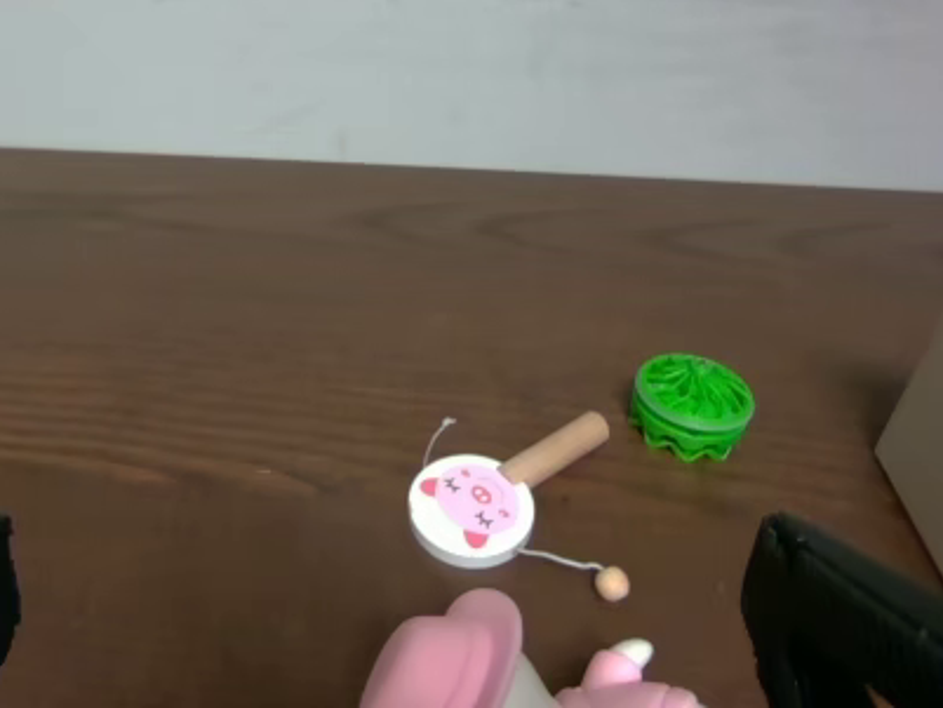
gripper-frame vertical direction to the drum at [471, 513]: down
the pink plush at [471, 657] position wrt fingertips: right by 27 millimetres, down by 106 millimetres and forward by 68 millimetres
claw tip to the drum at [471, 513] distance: 214 millimetres
